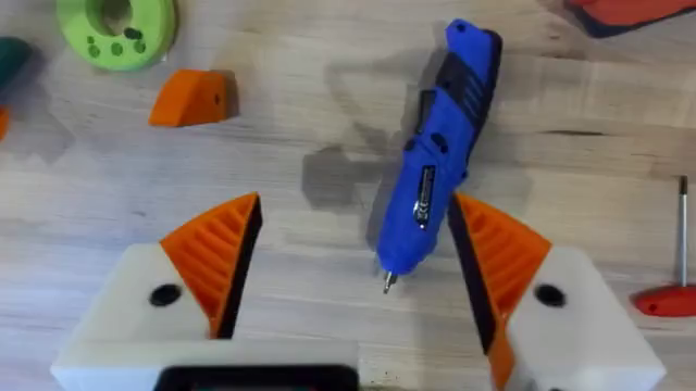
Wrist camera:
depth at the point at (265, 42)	32.7 centimeters.
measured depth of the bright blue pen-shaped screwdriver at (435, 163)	30.2 centimeters.
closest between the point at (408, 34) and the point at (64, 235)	The point at (408, 34).
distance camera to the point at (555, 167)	33.9 centimeters.
